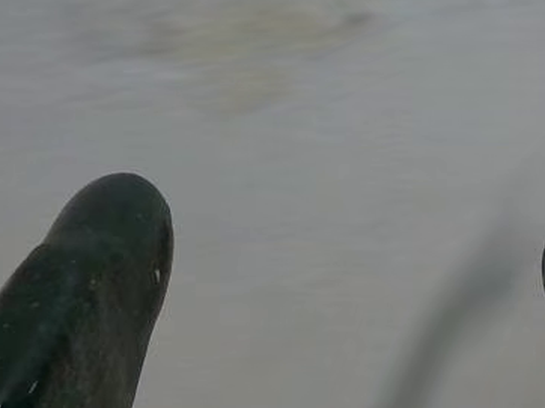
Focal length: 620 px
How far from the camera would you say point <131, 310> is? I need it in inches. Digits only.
3.3
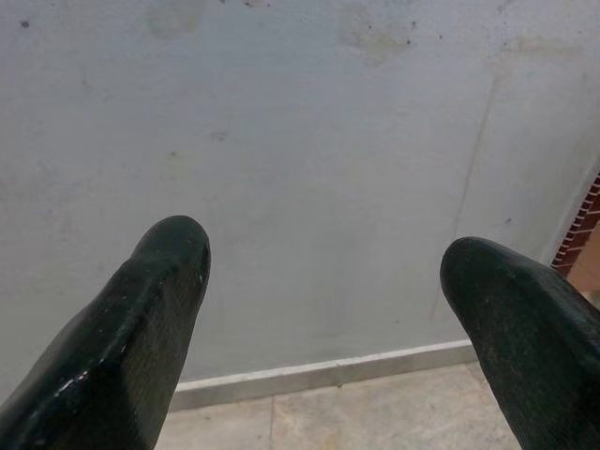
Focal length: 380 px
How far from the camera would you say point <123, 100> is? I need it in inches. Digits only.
21.3
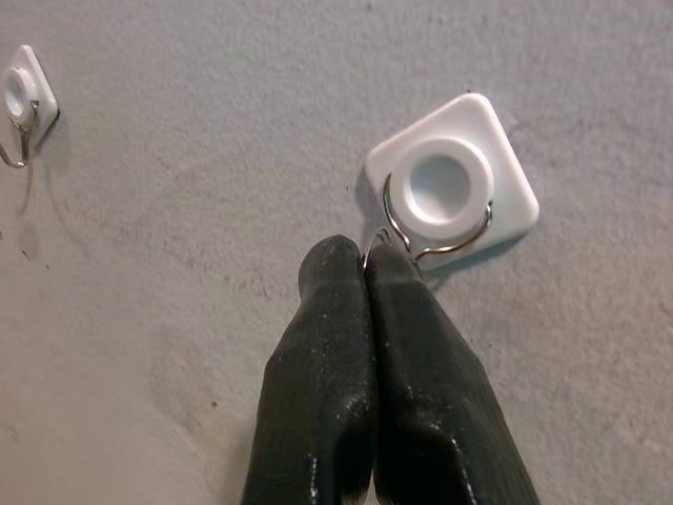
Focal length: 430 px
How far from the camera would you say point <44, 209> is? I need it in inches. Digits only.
9.9
